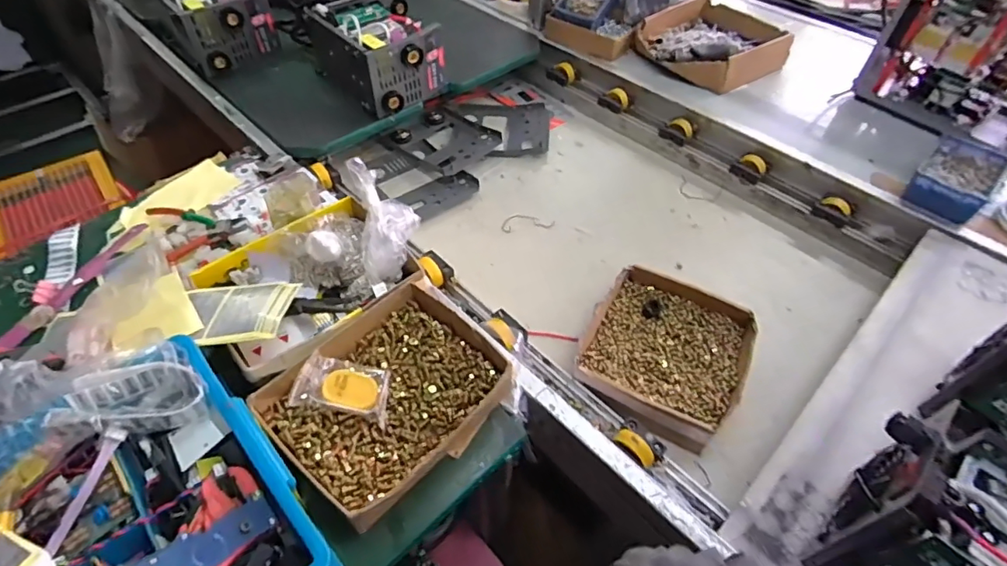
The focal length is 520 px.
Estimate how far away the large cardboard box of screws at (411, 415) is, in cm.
53.9
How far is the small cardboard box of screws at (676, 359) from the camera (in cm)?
68.3
